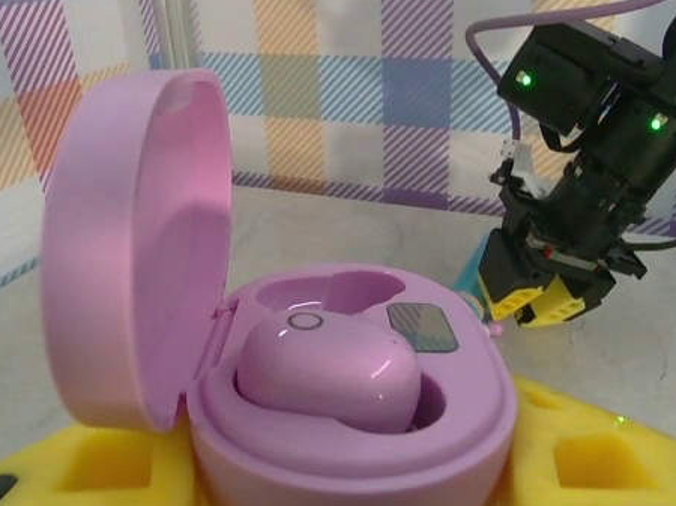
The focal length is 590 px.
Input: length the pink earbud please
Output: 0.021 m
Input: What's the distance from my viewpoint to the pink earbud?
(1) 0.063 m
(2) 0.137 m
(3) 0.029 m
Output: (1)
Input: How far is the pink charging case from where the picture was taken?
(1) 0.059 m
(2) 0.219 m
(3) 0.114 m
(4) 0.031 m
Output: (1)
